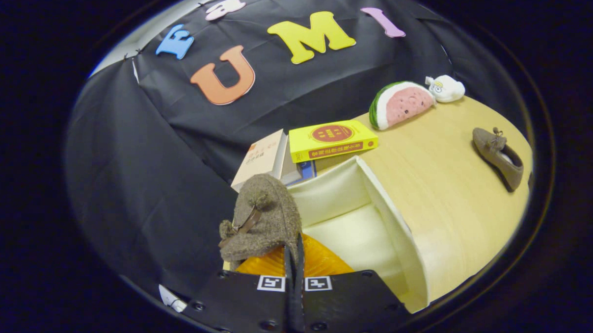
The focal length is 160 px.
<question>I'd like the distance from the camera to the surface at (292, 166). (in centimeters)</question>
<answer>approximately 47.4 cm</answer>
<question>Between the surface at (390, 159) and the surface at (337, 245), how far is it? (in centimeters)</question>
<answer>approximately 29.6 cm</answer>
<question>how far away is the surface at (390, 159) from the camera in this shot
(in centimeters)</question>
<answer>approximately 38.5 cm</answer>
